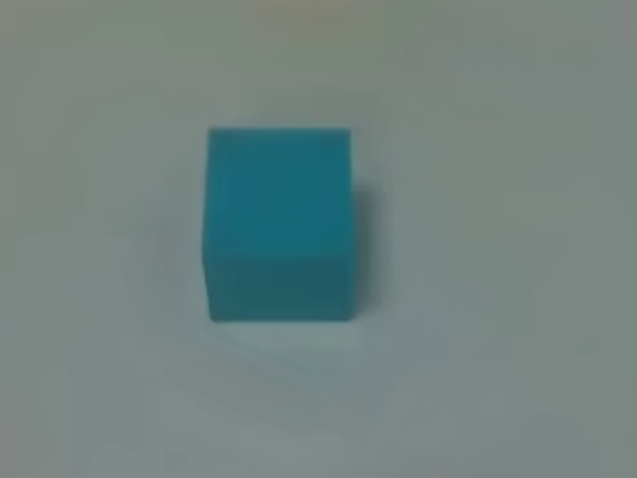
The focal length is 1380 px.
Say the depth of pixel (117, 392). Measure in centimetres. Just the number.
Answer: 39.5
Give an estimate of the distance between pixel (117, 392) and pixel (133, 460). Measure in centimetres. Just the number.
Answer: 2.1
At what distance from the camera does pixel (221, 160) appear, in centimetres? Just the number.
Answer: 38.5
